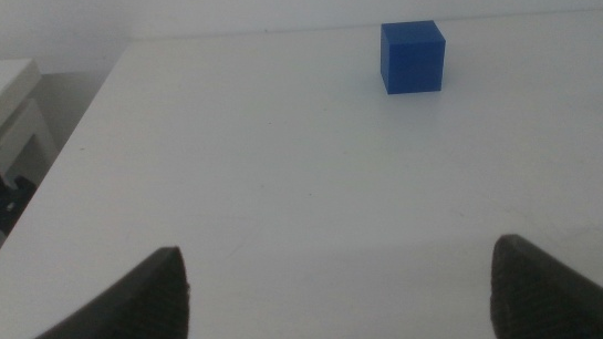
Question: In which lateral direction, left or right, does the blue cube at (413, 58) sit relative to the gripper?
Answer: right

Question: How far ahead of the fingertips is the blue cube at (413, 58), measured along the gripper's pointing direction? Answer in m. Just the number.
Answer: 0.343

